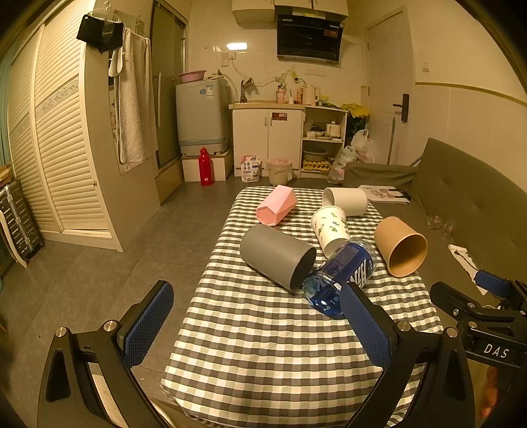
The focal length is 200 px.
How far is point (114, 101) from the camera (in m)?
0.822
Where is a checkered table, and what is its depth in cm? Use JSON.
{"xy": [263, 346], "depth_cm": 20.9}
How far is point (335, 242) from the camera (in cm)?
31.2
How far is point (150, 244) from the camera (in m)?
1.176
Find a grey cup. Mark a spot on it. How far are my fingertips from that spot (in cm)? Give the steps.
Where the fingertips would meet: at (255, 278), depth: about 13.1 cm
Grey cup: at (277, 258), depth: about 26.6 cm
Forward = object depth - fingertip depth = 26.6 - 13.1 = 13.5 cm
Right of the fingertips: about 2.8 cm
Down from the fingertips: about 1.0 cm
Total distance = sqrt(forward^2 + right^2 + down^2) = sqrt(13.5^2 + 2.8^2 + 1.0^2) = 13.8 cm
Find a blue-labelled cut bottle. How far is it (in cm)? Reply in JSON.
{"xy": [339, 277], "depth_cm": 22.1}
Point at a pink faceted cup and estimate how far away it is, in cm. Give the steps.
Location: (276, 206)
Opposite edges: (267, 197), (286, 215)
Size in pixels = sqrt((286 - 267)^2 + (215 - 197)^2) = 26 px
Physical size: about 5.6 cm
Distance from the camera = focal length * physical size / size in pixels = 200 * 5.6 / 26 = 43.1 cm
